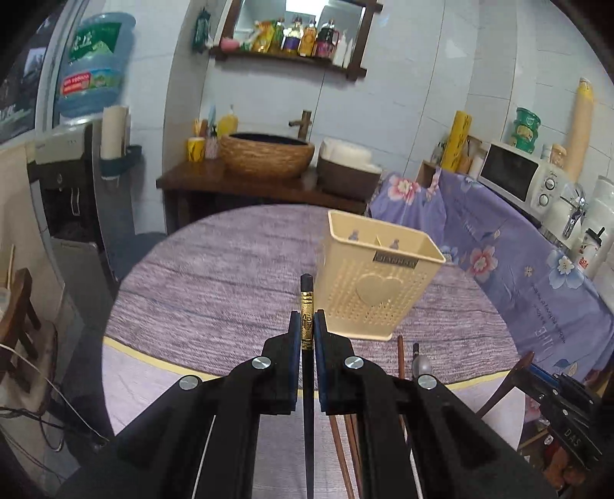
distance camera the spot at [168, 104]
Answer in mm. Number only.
614
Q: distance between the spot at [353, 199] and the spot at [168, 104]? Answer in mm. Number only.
790
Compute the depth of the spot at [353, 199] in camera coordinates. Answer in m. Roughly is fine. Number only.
0.83
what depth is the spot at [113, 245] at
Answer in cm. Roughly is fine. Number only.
67
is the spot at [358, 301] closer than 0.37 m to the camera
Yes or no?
yes
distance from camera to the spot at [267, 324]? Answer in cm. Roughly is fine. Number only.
31
